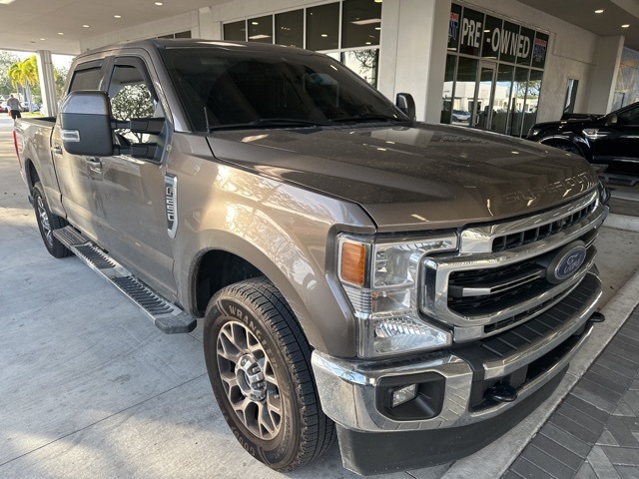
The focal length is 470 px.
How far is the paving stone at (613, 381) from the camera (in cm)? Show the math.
Opposite edges: (588, 386), (632, 382)
True size ~ 27.2 cm
Apparent size = sqrt((632 - 588)**2 + (386 - 382)**2) = 44 px
Distance = focal length * true size / apparent size = 470 * 27.2 / 44 = 290.5 cm
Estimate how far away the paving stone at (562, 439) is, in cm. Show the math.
Opposite edges: (539, 444), (593, 443)
True size ~ 26.8 cm
Apparent size = sqrt((593 - 539)**2 + (444 - 443)**2) = 54 px
Distance = focal length * true size / apparent size = 470 * 26.8 / 54 = 233.3 cm
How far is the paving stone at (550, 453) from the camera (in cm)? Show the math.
Opposite edges: (525, 450), (581, 463)
True size ~ 28.0 cm
Apparent size = sqrt((581 - 525)**2 + (463 - 450)**2) = 57 px
Distance = focal length * true size / apparent size = 470 * 28.0 / 57 = 230.9 cm
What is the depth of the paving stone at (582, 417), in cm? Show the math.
Opposite edges: (556, 420), (607, 419)
True size ~ 27.0 cm
Apparent size = sqrt((607 - 556)**2 + (420 - 419)**2) = 51 px
Distance = focal length * true size / apparent size = 470 * 27.0 / 51 = 248.8 cm
